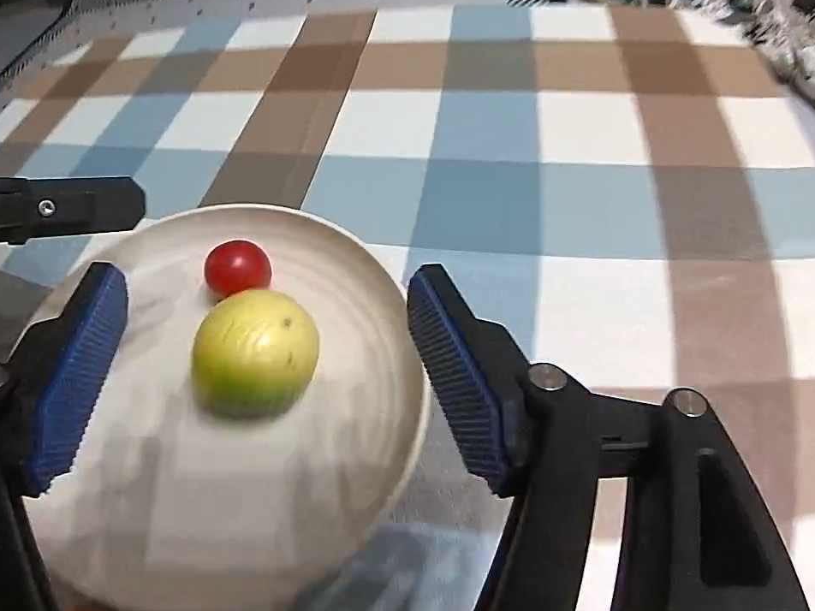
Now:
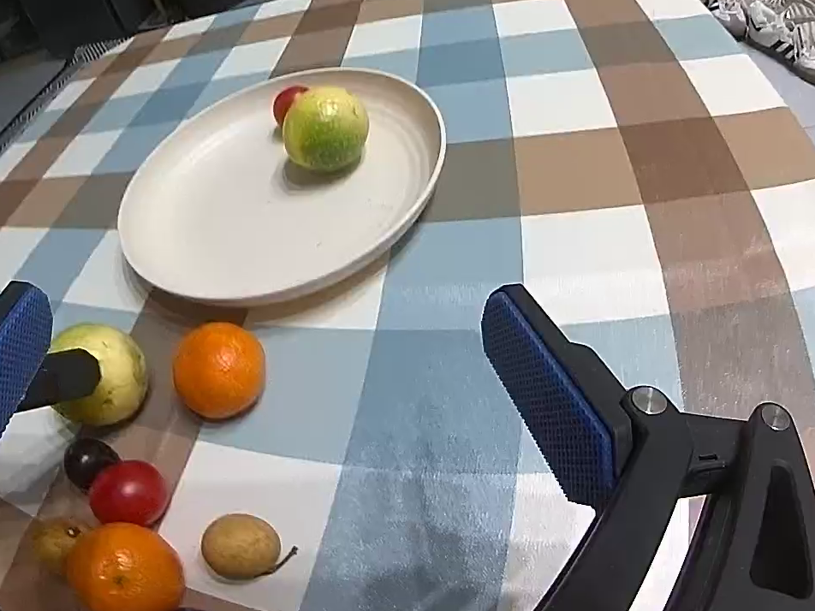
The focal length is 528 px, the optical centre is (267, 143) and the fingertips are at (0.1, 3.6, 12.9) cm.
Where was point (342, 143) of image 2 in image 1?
[269, 400]
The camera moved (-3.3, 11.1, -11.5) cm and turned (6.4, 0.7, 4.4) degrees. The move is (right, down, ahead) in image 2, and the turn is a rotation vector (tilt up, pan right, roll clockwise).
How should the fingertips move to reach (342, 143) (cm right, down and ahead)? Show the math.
Match in image 1: (269, 400)
Lens distortion: large, but it mostly cancels out here
Corrected for the turn = (269, 400) rotated by (-6.4, -0.7, -4.4) degrees = (286, 477)
Parallax in y = 477 - 143 = 334 px
Pixels from centre = 477 - 143 = 334 px
Depth = (focal length · move down - pixels from centre · move ahead) / parallax = (528 · 11.1 - 334 · (-11.5)) / 334 = (5860.8 - (-3841)) / 334 = 9701.8 / 334 = 29.0 cm
Right of the camera = (x - centre x) · depth / focal length = (342 - 267) · 29.0 / 528 = 4.1 cm
Down from the camera = (y - centre y) · depth / focal length = (143 - 143) · 29.0 / 528 = 0.0 cm
From the fingertips = (right, down, depth) - fingertips = (4.1, 0.0, 29.0) - (0.1, 3.6, 12.9) = (4.0, -3.6, 16.1) cm
Between the fingers? no
